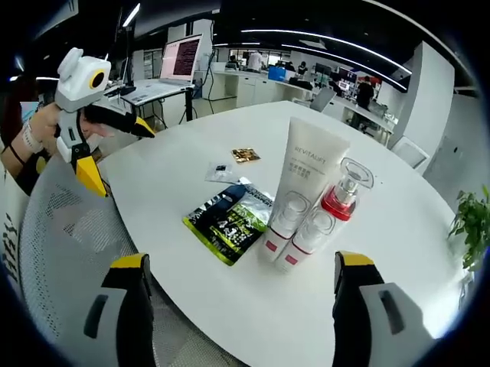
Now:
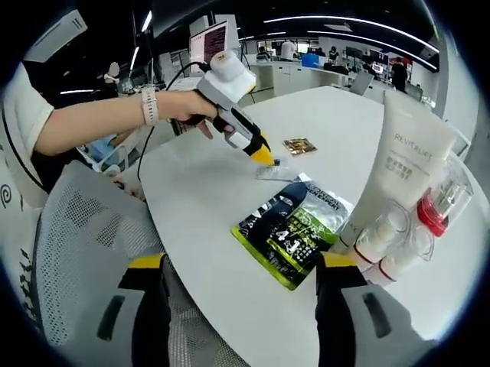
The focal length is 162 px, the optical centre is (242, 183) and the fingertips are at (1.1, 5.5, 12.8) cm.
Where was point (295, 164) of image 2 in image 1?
[239, 169]
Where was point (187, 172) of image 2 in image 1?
[148, 172]
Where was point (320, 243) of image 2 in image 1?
[253, 231]
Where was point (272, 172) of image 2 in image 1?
[218, 175]
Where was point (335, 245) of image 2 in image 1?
[266, 232]
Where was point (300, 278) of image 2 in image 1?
[236, 257]
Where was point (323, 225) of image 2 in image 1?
[256, 217]
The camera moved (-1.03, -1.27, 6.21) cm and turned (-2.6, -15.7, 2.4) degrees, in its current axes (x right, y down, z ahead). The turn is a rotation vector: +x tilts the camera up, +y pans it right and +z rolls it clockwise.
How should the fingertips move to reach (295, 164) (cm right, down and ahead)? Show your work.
Match in image 1: (239, 169)
Lens distortion: too large to triangulate
Depth by eye ≈ 30.0 cm
Right of the camera ≈ 10.3 cm
Down from the camera ≈ -3.9 cm
From the fingertips = (right, down, depth) - fingertips = (10.3, -3.9, 30.0) - (1.1, 5.5, 12.8) = (9.2, -9.4, 17.2) cm
If I closed now, would that point be between the fingertips? no
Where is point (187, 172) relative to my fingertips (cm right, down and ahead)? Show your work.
Match in image 1: (148, 172)
Lens distortion: too large to triangulate
Depth by eye ≈ 32.5 cm
Right of the camera ≈ -11.4 cm
Down from the camera ≈ -2.4 cm
From the fingertips = (right, down, depth) - fingertips = (-11.4, -2.4, 32.5) - (1.1, 5.5, 12.8) = (-12.5, -7.9, 19.7) cm
If I closed now, would that point be between the fingertips? no
